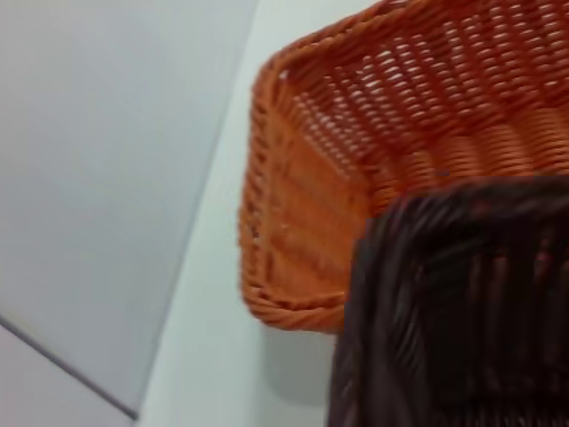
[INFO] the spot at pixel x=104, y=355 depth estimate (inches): 18
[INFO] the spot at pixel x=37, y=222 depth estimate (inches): 17
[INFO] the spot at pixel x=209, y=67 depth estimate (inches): 23
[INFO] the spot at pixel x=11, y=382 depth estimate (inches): 16
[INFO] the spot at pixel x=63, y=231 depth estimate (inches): 17
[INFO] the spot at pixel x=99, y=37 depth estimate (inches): 19
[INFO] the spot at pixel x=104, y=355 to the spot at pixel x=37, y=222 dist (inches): 4
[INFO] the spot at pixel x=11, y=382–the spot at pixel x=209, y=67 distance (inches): 11
